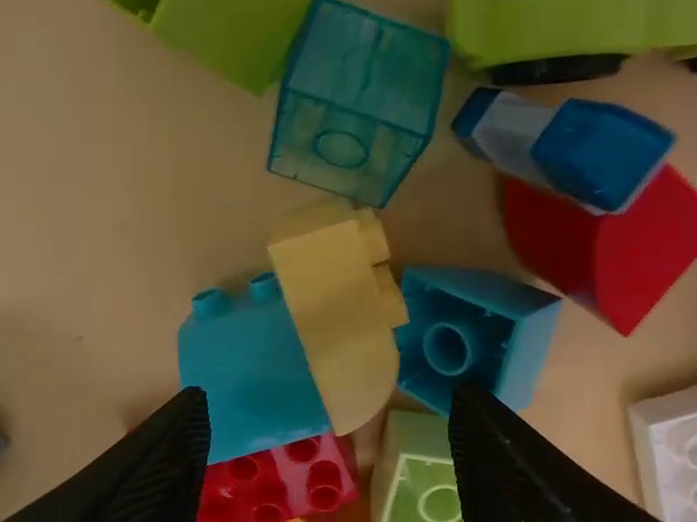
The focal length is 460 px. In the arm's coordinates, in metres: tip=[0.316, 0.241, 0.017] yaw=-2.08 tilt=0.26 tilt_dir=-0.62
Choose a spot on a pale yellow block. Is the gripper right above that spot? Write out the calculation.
Pale yellow block: pixel (339, 315)
Spot straight below the gripper: (330, 386)
Offset right in the picture: about 0.002 m
Offset up in the picture: about 0.016 m
Picture right, in the arm's axes = (cos(yaw), sin(yaw)) = (cos(-2.08), sin(-2.08)) = (-0.487, -0.873)
Picture up, in the arm's axes = (-sin(yaw), cos(yaw)) = (0.873, -0.487)
Move = offset right * picture right + offset up * picture up = 0.002 * (-0.487, -0.873) + 0.016 * (0.873, -0.487) = (0.013, -0.010) m
New position = tip + move = (0.316, 0.241) + (0.013, -0.010) = (0.329, 0.231) m
Length of the move = sqrt(0.013^2 + (-0.010)^2) = 0.016 m
Lined up (within 0.02 m)? 0.016 < 0.02, so yes
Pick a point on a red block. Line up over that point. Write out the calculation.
Red block: pixel (273, 480)
Spot straight below the gripper: (330, 386)
Offset right in the picture: about -0.015 m
Offset up in the picture: about -0.033 m
Picture right, in the arm's axes = (cos(yaw), sin(yaw)) = (cos(-2.08), sin(-2.08)) = (-0.487, -0.873)
Picture up, in the arm's axes = (-sin(yaw), cos(yaw)) = (0.873, -0.487)
Move = offset right * picture right + offset up * picture up = -0.015 * (-0.487, -0.873) + (-0.033) * (0.873, -0.487) = (-0.022, 0.029) m
New position = tip + move = (0.316, 0.241) + (-0.022, 0.029) = (0.294, 0.270) m
Length of the move = sqrt((-0.022)^2 + 0.029^2) = 0.036 m
Already lined up (within 0.02 m)? 0.036 >= 0.02, so no
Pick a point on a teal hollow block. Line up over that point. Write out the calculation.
Teal hollow block: pixel (473, 333)
Spot straight below the gripper: (330, 386)
Offset right in the picture: about 0.036 m
Offset up in the picture: about 0.007 m
Picture right, in the arm's axes = (cos(yaw), sin(yaw)) = (cos(-2.08), sin(-2.08)) = (-0.487, -0.873)
Picture up, in the arm's axes = (-sin(yaw), cos(yaw)) = (0.873, -0.487)
Move = offset right * picture right + offset up * picture up = 0.036 * (-0.487, -0.873) + 0.007 * (0.873, -0.487) = (-0.011, -0.035) m
New position = tip + move = (0.316, 0.241) + (-0.011, -0.035) = (0.305, 0.206) m
Length of the move = sqrt((-0.011)^2 + (-0.035)^2) = 0.037 m
Already lined up (within 0.02 m)? 0.037 >= 0.02, so no
